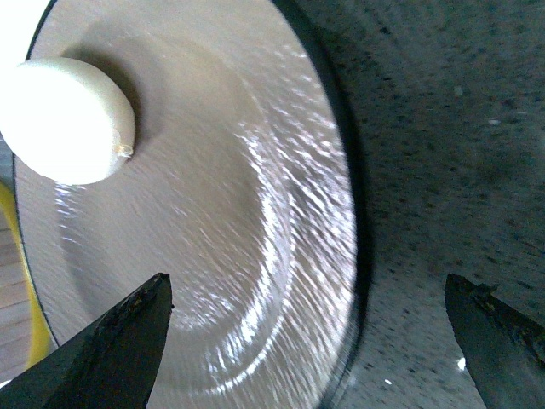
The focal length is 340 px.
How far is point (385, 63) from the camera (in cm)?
11.5
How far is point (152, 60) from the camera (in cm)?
15.1
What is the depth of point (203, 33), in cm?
12.0
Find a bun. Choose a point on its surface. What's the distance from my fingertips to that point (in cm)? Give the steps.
Where the fingertips would meet: at (299, 284), depth ≈ 10.0 cm
Bun: at (67, 118), depth ≈ 14.9 cm
Ahead = object depth − fingertip depth = 14.9 − 10.0 = 4.9 cm
Right of the fingertips ≈ -9.9 cm
Down from the fingertips ≈ -6.2 cm
Total distance = √(ahead² + right² + down²) = √(4.9² + (-9.9)² + (-6.2)²) = 12.7 cm
